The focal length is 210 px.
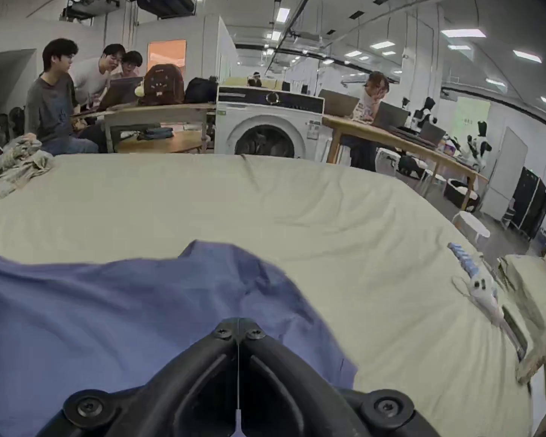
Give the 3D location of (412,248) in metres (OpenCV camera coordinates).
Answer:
(0.311, 0.063, 0.414)

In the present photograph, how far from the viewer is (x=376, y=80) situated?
59.40 inches

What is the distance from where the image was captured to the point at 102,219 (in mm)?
323

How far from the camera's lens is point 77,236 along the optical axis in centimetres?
26.9

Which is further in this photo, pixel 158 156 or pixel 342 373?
pixel 158 156

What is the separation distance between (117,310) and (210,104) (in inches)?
45.44

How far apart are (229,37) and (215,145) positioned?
6608 mm

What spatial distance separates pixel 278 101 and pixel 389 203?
76.0 cm

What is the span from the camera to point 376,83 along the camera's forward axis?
1.518 meters

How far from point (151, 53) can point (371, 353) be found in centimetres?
672.1

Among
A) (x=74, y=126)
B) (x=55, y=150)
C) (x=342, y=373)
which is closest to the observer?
(x=342, y=373)

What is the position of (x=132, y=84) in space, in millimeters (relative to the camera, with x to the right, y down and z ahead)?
(-894, -925, 1035)

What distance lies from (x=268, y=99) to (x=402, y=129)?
96.3cm

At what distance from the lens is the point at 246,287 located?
249 mm

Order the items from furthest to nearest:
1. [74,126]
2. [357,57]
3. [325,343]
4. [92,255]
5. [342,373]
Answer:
[357,57] → [74,126] → [92,255] → [325,343] → [342,373]

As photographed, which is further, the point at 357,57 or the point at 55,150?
the point at 357,57

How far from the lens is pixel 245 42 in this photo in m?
5.636

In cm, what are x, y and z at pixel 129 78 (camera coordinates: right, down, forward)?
(-92.1, -97.5, 102.4)

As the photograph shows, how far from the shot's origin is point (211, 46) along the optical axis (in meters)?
4.204

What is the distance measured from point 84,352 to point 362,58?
903.5 cm

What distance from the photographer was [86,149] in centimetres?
94.9

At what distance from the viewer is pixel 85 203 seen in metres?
0.358
